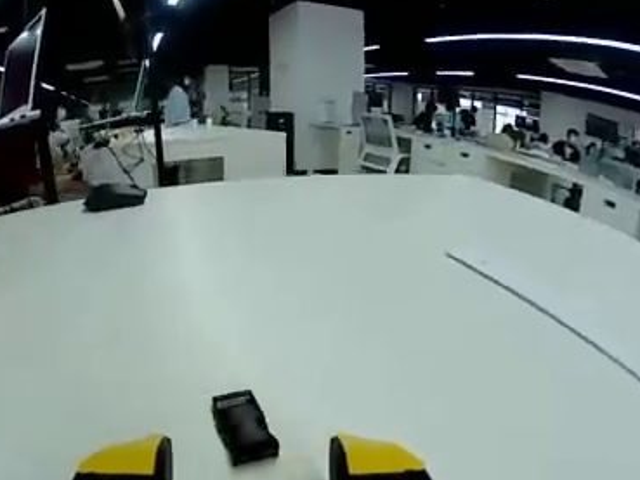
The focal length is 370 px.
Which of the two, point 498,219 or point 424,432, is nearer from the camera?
point 424,432

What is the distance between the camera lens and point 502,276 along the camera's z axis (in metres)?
0.31

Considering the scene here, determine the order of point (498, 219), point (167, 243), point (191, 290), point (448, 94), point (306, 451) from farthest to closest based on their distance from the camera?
point (448, 94), point (498, 219), point (167, 243), point (191, 290), point (306, 451)

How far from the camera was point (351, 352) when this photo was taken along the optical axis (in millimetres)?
198

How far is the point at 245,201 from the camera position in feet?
1.69

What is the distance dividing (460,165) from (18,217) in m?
2.75

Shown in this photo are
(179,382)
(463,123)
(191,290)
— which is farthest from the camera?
(463,123)

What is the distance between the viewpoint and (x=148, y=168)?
1.86 meters

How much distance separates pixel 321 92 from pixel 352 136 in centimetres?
108.2

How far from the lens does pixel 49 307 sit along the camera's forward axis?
8.60 inches

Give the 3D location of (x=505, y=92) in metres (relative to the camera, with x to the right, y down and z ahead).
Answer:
(2.833, -2.246, 4.746)

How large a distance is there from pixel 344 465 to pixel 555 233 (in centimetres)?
54.3

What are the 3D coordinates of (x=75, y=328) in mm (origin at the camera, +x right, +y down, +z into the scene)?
(-158, 55, 198)

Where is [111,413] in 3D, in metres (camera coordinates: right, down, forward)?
(-0.095, 0.079, 0.138)

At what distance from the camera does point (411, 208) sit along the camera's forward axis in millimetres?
521

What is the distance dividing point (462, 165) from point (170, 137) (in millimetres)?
2050

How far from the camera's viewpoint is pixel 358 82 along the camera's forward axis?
4608 millimetres

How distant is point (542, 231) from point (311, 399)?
1.569ft

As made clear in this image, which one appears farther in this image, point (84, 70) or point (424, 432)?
point (84, 70)

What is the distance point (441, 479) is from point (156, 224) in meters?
0.40

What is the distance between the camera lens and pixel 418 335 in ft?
0.71

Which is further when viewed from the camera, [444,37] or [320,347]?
[444,37]

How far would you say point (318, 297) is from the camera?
257 millimetres
